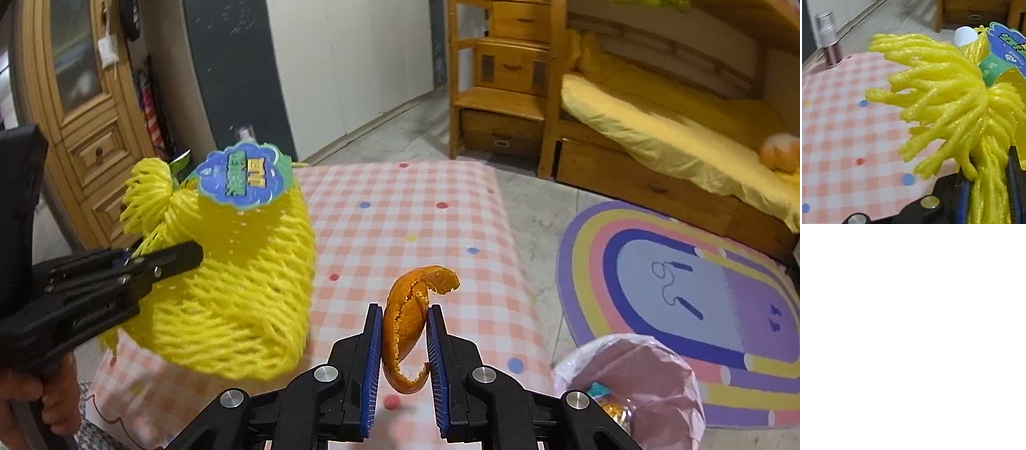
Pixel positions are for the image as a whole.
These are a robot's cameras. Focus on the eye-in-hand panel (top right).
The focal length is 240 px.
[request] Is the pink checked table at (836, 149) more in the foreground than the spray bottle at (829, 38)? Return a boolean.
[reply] true
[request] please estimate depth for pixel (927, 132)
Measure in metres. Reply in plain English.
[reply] The z-distance from the camera to pixel (927, 132) is 0.087 m.
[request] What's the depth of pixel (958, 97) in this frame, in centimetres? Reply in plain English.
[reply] Pixel (958, 97) appears at a camera distance of 9.1 cm.
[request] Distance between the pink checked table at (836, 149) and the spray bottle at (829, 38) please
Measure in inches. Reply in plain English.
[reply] A string stretched from the pink checked table at (836, 149) to the spray bottle at (829, 38) would measure 8.0 in.
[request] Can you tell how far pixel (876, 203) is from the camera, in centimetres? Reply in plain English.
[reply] In this image, the depth of pixel (876, 203) is roughly 22.4 cm.
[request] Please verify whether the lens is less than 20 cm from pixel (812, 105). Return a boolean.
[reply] false
